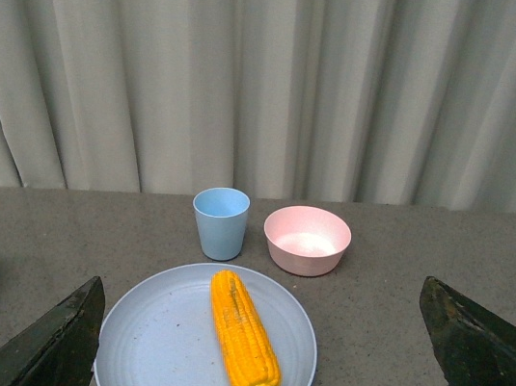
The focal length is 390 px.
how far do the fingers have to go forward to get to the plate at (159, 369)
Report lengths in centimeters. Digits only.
17.8
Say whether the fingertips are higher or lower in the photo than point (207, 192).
lower
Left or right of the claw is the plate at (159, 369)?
left
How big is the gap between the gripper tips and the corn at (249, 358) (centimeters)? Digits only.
27.7
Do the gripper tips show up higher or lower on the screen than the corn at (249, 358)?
higher
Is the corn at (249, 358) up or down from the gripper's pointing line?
down
